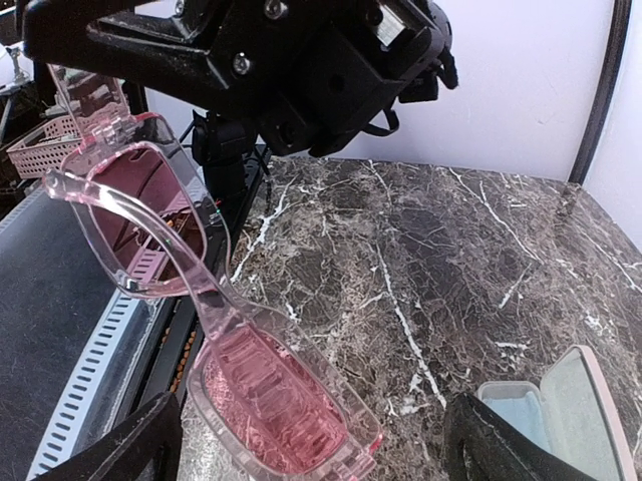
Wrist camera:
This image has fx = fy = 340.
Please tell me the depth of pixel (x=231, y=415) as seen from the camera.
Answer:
8.9 cm.
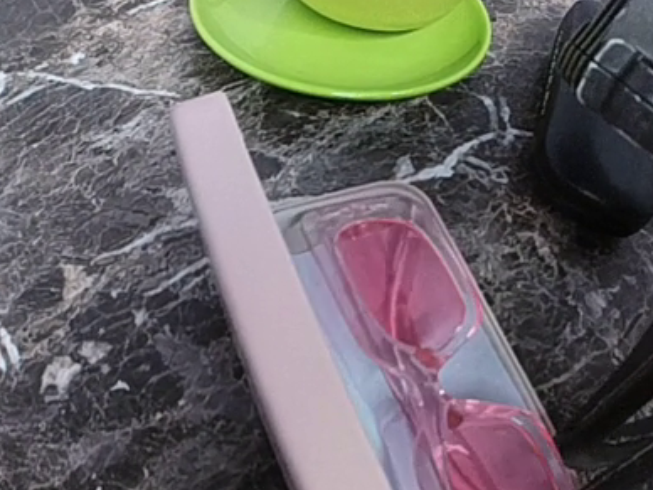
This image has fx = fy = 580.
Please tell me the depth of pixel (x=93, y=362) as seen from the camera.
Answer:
18.1 cm.
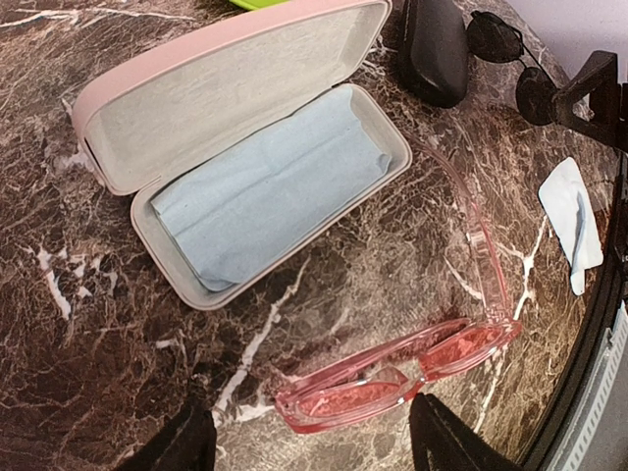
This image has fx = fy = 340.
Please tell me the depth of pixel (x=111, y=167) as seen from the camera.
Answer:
12.2 cm.
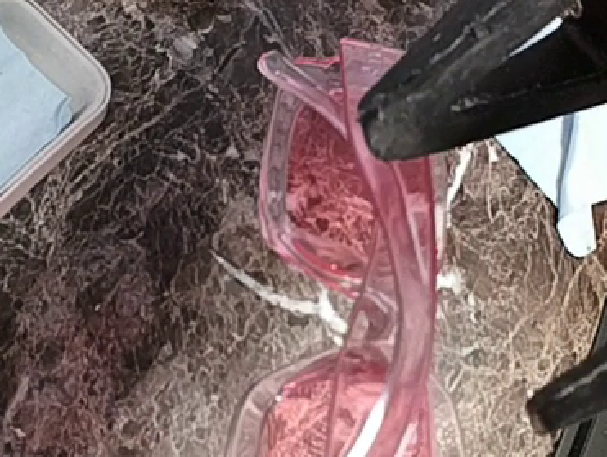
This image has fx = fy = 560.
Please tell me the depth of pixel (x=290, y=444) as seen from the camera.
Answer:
19.4 cm.
